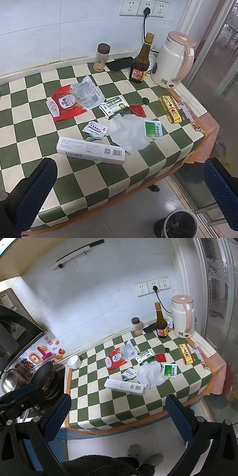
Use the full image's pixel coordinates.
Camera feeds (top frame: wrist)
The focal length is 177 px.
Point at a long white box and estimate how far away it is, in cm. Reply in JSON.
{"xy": [90, 150], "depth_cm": 49.9}
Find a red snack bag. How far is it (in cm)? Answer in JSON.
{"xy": [71, 103], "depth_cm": 63.0}
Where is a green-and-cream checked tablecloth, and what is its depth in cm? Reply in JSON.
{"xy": [20, 156], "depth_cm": 45.3}
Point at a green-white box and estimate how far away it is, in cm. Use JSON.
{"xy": [114, 106], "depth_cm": 65.3}
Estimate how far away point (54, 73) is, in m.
0.703
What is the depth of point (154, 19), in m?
0.810
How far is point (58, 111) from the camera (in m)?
0.593
